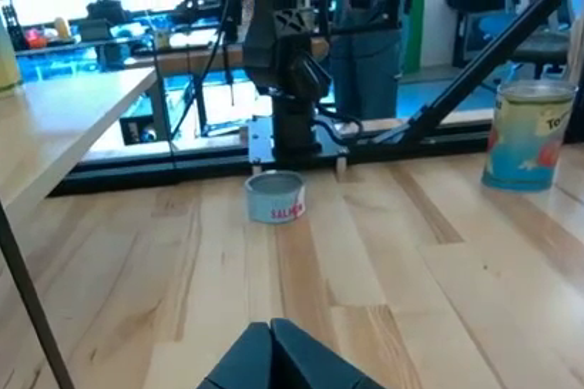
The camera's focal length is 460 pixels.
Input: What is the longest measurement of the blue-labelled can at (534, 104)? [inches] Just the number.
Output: 4.3
